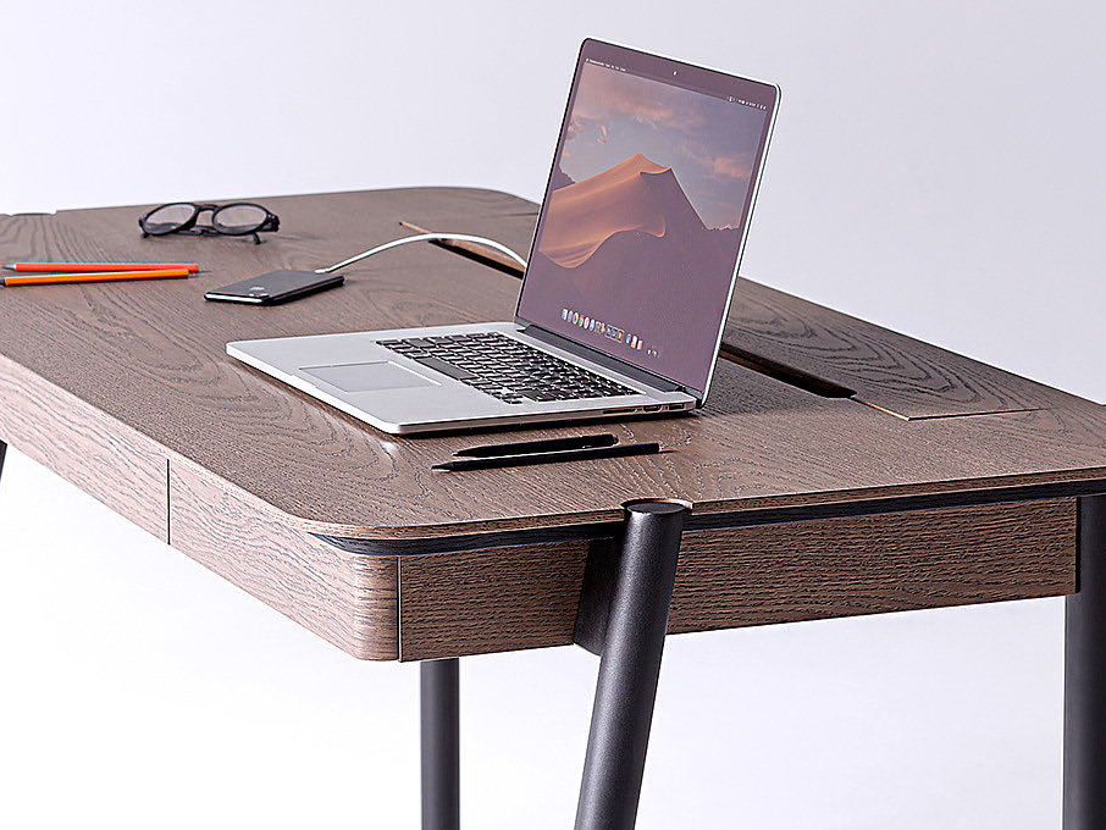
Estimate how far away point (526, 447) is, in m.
2.840
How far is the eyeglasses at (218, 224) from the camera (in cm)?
374.7
